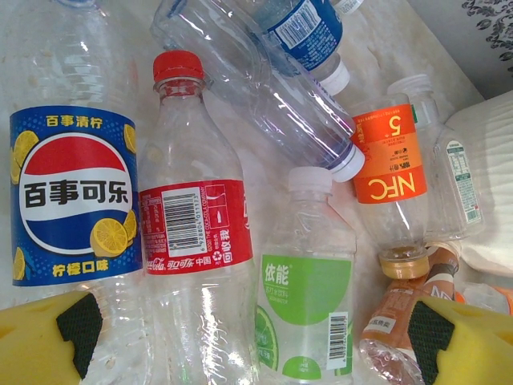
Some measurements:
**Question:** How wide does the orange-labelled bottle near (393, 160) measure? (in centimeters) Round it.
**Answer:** 6 centimeters

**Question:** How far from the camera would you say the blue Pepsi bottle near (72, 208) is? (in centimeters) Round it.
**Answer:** 13 centimeters

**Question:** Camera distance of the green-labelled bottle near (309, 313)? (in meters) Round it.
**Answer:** 0.19 meters

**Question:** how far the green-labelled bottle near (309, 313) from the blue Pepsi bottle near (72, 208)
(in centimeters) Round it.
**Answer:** 14 centimeters

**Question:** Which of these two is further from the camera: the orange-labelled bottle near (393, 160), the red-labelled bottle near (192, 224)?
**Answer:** the orange-labelled bottle

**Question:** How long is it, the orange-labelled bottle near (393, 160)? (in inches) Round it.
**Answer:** 6 inches

